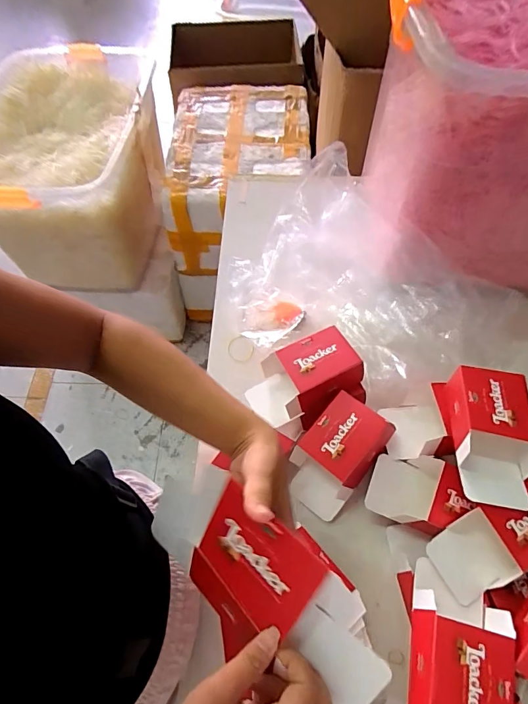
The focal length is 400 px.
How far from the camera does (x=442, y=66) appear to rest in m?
0.48

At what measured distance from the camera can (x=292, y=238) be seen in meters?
0.76

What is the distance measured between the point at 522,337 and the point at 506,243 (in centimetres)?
15.0

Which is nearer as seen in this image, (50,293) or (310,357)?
(50,293)

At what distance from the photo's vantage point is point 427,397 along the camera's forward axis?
0.61m

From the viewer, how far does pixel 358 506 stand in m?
0.56

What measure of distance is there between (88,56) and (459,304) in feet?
4.27

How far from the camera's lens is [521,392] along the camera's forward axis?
19.55 inches

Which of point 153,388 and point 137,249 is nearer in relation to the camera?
point 153,388

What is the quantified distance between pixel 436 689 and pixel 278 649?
0.801 feet

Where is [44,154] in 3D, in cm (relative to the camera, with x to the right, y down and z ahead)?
(-59.5, -52.3, 113.4)

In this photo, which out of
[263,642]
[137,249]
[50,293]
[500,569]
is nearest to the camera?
[263,642]

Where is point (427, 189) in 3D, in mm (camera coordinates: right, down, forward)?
(230, -224, 608)

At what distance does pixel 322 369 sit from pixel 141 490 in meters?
0.29

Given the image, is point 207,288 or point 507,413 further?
point 207,288

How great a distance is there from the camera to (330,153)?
2.168ft

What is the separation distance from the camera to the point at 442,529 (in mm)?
479

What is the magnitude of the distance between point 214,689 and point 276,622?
57 mm

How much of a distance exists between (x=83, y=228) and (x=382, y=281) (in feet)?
2.84

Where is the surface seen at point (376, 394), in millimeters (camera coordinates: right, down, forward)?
(177, 72, 635)

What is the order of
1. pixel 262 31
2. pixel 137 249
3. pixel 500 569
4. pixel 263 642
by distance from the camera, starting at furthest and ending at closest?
pixel 262 31, pixel 137 249, pixel 500 569, pixel 263 642

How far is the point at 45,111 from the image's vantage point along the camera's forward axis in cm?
123.4

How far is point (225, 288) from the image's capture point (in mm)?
763
